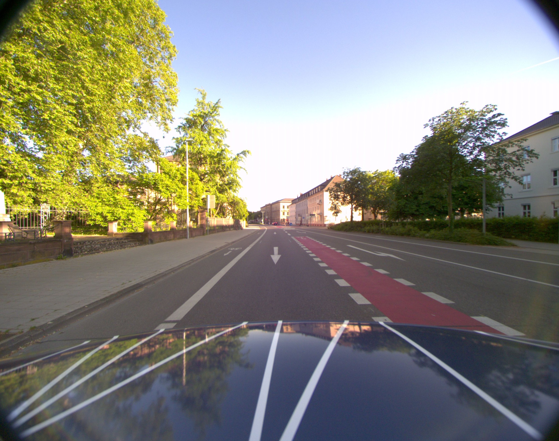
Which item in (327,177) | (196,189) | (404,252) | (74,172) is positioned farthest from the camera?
(327,177)

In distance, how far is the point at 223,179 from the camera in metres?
30.9

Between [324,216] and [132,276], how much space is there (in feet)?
189

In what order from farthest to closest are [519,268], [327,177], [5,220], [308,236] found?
[327,177] → [308,236] → [5,220] → [519,268]

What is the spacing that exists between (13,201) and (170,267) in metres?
18.4

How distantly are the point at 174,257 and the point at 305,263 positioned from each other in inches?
231

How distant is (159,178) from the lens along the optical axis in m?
15.3

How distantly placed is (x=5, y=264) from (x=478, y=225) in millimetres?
28837

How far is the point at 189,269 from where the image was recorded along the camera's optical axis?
23.6 feet

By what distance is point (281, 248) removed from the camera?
39.7 feet

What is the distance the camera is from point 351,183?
30370 millimetres

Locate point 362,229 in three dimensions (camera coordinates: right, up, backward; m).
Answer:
(11.58, -0.89, -27.63)

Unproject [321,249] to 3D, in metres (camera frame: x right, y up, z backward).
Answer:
(2.36, -1.54, -11.37)

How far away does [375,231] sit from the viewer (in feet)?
81.0

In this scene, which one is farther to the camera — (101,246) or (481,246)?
(481,246)

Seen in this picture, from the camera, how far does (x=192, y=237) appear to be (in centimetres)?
1836

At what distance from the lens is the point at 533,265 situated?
7125 millimetres

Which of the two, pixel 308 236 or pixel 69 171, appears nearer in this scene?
pixel 308 236

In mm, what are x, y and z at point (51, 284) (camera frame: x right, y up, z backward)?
(-5930, -1598, -5071)

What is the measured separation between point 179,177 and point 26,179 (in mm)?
11901

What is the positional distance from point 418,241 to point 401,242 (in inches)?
121

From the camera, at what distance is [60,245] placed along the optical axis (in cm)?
737

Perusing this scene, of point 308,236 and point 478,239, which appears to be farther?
point 308,236
